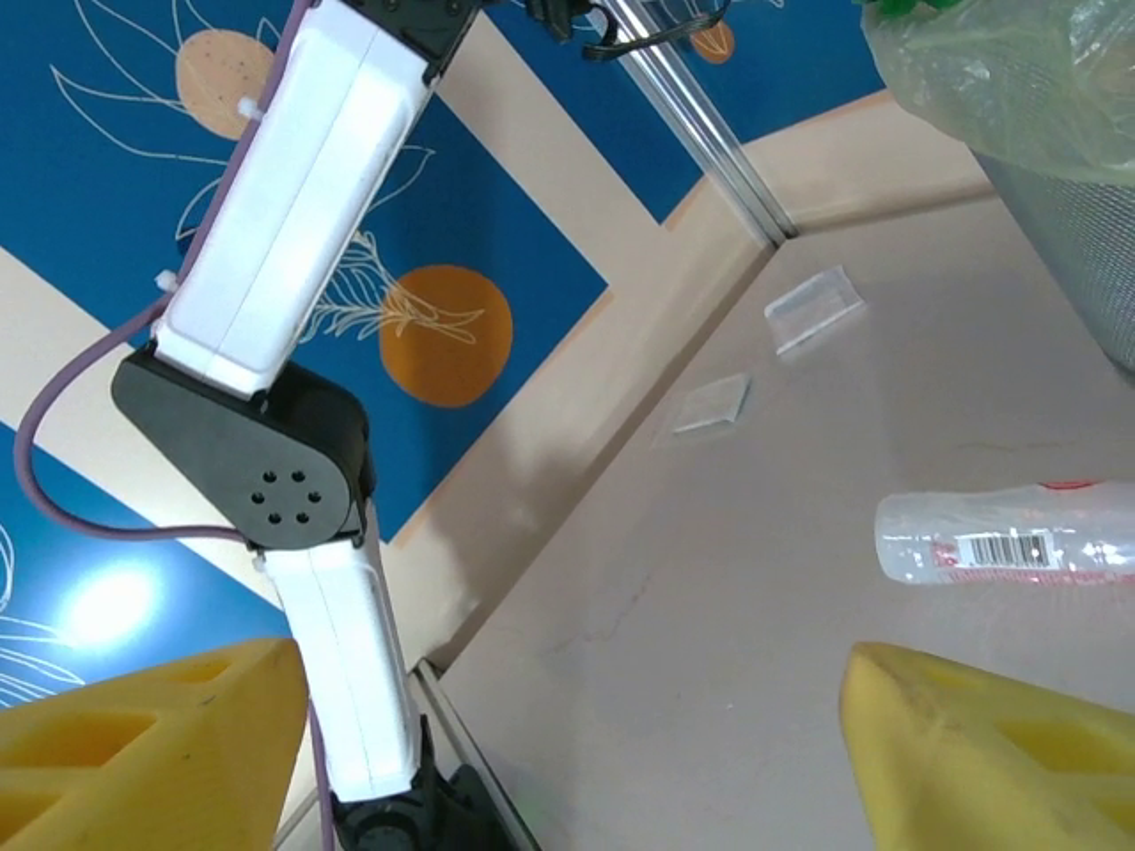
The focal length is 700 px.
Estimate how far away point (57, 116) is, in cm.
62.4
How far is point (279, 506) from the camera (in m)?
0.345
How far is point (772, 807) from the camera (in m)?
0.407
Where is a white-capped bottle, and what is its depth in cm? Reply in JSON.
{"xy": [1057, 532], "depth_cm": 35.4}
